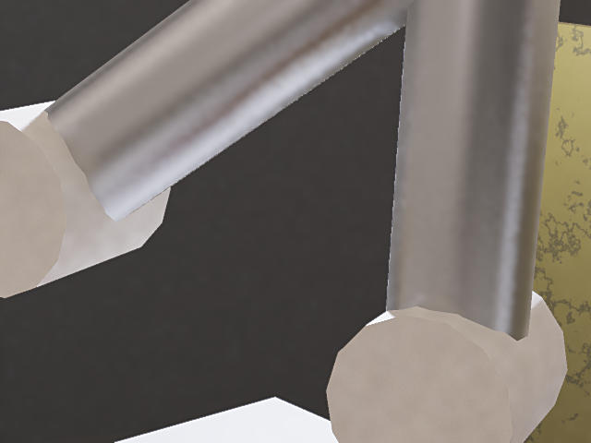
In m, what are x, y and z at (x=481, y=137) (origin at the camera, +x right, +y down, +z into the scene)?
(0.093, -0.042, 0.676)

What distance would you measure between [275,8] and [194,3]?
2.22 inches

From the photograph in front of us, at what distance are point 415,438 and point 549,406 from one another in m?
0.10

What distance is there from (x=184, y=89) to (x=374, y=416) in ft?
0.65

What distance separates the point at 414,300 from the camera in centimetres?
70.7

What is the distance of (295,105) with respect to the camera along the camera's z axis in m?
3.37

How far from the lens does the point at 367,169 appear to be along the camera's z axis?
137.49 inches

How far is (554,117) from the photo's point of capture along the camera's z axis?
4.133 ft

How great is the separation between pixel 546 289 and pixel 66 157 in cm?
66.7

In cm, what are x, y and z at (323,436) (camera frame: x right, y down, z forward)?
(2.2, 17.0, 107.2)

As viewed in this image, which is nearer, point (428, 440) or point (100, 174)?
point (428, 440)

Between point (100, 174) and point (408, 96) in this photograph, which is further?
point (100, 174)

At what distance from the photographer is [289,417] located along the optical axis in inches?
43.55

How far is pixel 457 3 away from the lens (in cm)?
66.4

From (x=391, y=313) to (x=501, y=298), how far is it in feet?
0.19

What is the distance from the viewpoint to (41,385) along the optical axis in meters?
3.29

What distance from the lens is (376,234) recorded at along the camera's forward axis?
3.55 meters

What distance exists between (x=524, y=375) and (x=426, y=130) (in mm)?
136

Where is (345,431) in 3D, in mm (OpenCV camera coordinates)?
(27, 111, 717)

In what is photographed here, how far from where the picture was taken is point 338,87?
3.41 meters
